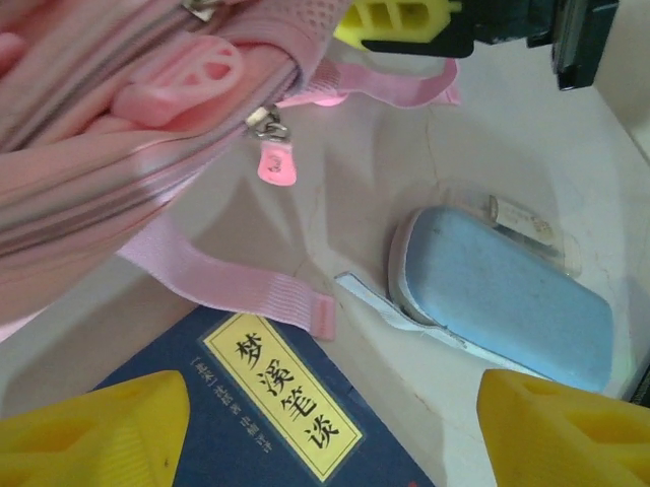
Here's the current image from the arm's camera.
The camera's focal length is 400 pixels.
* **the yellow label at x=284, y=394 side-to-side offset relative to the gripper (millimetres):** 23 left
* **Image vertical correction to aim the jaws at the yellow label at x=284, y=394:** down
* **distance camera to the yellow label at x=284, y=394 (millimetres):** 200
